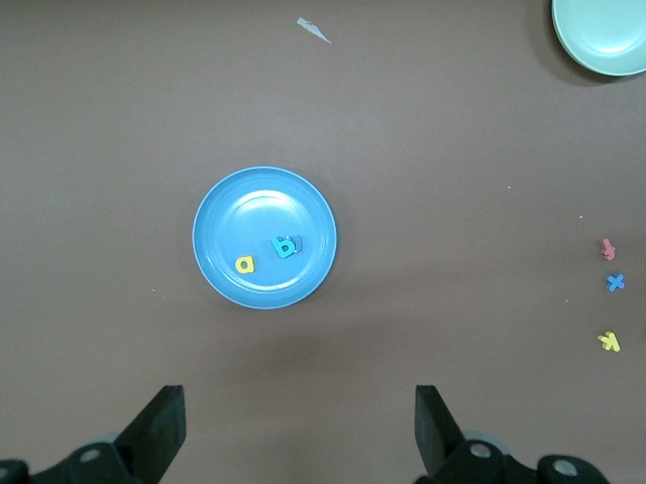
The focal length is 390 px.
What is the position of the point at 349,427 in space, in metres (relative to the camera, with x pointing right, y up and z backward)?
(0.036, -0.277, -0.597)

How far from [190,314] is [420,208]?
1.209 feet

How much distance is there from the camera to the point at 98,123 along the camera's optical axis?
1.754 ft

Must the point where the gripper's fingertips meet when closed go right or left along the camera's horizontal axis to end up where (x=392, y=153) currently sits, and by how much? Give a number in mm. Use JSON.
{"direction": "right", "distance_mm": 104}

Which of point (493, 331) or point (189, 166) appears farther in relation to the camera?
point (493, 331)

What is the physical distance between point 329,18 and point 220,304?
43.0cm

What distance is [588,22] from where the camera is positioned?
54.4 cm

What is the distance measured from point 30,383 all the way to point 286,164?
493 millimetres

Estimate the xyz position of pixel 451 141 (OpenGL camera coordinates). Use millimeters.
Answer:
(180, 151, -560)

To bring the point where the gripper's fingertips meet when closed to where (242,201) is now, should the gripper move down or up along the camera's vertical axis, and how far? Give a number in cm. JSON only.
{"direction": "up", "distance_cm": 12.6}

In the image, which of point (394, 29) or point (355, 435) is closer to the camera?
point (394, 29)

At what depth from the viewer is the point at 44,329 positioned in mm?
562

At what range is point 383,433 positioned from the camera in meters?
0.601

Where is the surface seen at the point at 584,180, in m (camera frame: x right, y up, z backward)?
(0.383, 0.097, -0.575)

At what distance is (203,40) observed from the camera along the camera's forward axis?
53.0 centimetres

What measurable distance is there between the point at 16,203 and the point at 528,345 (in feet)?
2.543

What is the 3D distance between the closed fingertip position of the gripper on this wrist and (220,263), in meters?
0.411

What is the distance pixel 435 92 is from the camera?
551 millimetres

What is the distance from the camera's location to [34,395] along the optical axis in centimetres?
57.1

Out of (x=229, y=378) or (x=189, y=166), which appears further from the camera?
(x=229, y=378)

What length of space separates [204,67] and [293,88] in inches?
4.90

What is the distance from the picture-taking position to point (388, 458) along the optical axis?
0.606 meters

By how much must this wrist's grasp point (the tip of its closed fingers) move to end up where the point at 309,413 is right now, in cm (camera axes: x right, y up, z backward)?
(-1.5, -19.2, -42.8)

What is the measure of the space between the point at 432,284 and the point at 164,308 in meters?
0.395

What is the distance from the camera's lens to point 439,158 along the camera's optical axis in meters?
0.562
